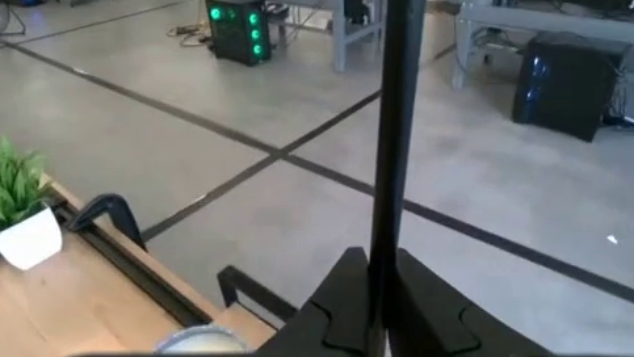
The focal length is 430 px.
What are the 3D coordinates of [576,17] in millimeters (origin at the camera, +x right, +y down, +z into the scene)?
(1458, -902, 2331)

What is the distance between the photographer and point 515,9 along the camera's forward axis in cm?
252.5

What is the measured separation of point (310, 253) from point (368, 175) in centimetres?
61.5

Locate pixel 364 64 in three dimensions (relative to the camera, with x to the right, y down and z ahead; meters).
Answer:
(0.382, -0.907, 3.429)

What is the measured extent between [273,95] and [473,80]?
143.5 centimetres

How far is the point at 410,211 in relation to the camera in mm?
1883

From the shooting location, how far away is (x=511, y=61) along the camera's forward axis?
10.178 feet

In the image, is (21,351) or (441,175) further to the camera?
(441,175)

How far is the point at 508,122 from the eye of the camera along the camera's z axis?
2.49 m

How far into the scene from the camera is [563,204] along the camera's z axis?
1.84 m

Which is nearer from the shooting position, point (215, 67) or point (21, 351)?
point (21, 351)

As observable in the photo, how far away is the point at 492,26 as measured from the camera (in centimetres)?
266.7

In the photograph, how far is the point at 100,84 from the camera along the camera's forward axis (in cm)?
344.2

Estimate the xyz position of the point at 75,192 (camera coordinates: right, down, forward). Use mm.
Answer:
(-1205, 70, 2184)

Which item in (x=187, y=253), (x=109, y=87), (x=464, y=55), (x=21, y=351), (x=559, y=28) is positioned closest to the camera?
(x=21, y=351)

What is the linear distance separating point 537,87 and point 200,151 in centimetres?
195.9

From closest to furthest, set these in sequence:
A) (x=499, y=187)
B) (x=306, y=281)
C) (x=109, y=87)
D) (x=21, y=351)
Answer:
(x=21, y=351)
(x=306, y=281)
(x=499, y=187)
(x=109, y=87)

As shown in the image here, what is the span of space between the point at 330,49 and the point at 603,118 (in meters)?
2.25

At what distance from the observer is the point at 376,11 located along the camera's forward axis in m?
3.51

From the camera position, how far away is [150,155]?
2457 millimetres

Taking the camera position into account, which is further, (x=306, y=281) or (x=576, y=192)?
(x=576, y=192)

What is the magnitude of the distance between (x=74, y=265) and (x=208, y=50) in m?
3.71

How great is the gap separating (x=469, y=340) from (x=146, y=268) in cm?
50.8
